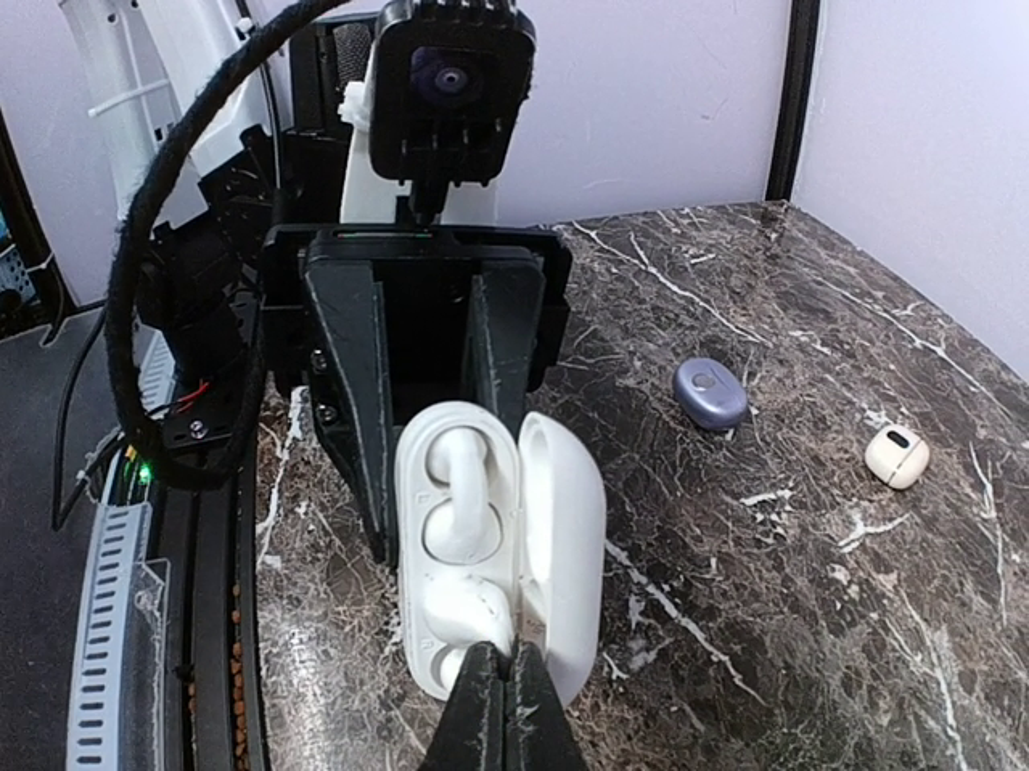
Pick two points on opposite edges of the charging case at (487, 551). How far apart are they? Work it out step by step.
Physical size ≈ 3.9 cm
Opposite edges: (400, 548), (603, 556)
Size in pixels = √((603 − 400)² + (556 − 548)²) = 203 px
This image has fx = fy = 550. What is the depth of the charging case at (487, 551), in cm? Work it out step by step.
Distance from the camera = focal length × physical size / size in pixels = 550 × 3.9 / 203 = 10.6 cm
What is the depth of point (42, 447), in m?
0.367
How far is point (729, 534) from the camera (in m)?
0.303
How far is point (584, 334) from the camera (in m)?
0.458
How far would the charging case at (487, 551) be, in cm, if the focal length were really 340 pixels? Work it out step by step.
Distance from the camera = focal length × physical size / size in pixels = 340 × 3.9 / 203 = 6.5 cm
